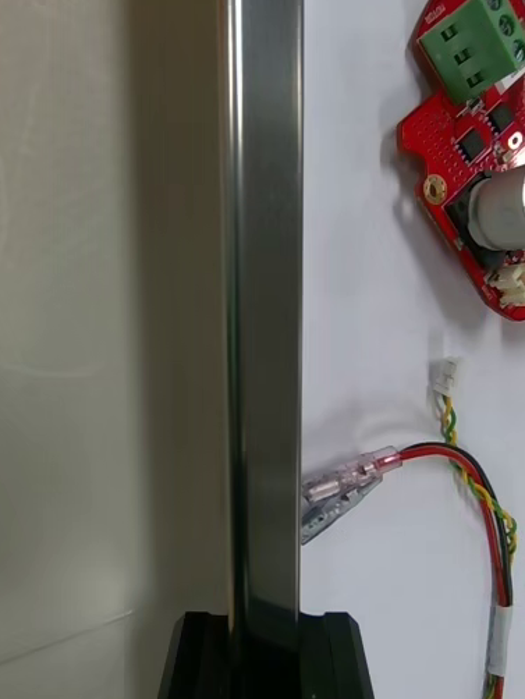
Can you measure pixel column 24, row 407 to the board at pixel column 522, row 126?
~135 millimeters

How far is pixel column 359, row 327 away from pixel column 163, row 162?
~59 millimeters

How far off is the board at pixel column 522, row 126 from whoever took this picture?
~139 millimeters

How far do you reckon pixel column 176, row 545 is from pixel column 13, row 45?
~101 millimeters

